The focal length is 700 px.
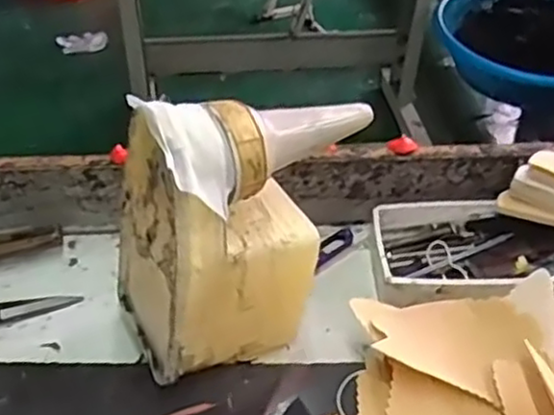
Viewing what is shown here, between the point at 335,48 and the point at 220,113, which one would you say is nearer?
the point at 220,113

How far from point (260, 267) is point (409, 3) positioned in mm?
1589

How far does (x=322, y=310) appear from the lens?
2.022 feet

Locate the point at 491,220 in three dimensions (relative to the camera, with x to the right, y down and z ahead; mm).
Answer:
(202, 12, 651)

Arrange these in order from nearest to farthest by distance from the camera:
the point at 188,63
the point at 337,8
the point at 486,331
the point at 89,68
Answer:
the point at 486,331
the point at 188,63
the point at 89,68
the point at 337,8

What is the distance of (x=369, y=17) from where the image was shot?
8.853ft

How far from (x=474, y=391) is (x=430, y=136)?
149.9 cm

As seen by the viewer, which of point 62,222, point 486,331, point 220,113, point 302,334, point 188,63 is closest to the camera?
point 220,113

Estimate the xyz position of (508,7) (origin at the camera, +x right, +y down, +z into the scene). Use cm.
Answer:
(61.1, -53.0, 182.4)

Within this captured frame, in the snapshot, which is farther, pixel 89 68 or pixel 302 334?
pixel 89 68

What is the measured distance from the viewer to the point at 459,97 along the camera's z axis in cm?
215.9

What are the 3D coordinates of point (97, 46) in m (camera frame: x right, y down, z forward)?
(-0.616, -0.554, 2.428)

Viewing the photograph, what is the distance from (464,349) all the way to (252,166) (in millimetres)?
216

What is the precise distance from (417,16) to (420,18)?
0.040 metres

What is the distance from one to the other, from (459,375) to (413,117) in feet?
5.082

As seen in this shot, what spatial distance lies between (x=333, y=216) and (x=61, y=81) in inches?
71.50

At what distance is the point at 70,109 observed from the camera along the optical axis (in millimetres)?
2167

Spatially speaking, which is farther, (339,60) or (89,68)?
(89,68)

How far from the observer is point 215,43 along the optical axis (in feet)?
6.759

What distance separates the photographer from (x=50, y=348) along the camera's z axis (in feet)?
1.917

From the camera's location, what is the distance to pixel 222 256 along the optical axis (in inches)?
18.86

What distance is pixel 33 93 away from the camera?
7.286ft

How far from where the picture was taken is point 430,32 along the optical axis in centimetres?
210.8
